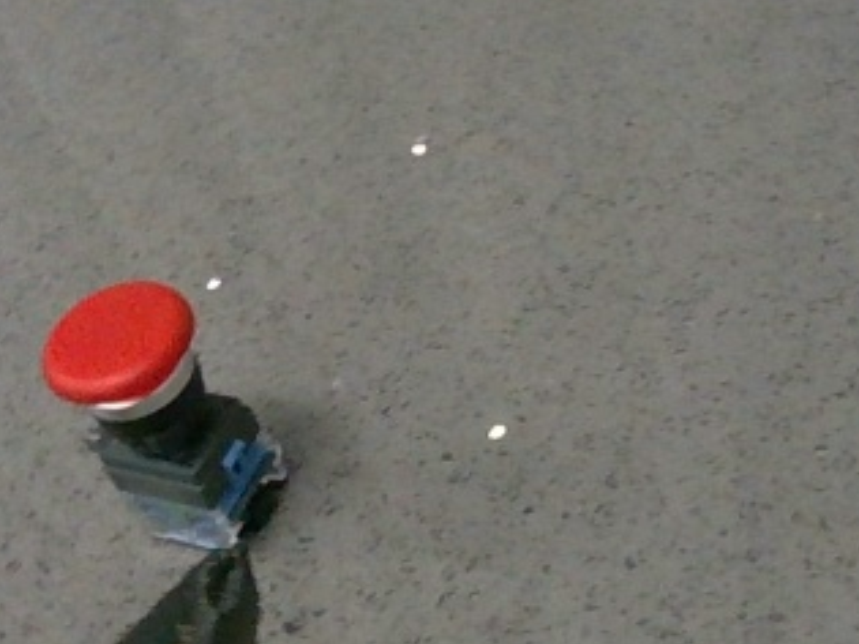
How broad is the red button at column 121, row 339?
3.7 centimetres
Can you tell how far the red button at column 121, row 339 is from the camera?
26.3 centimetres
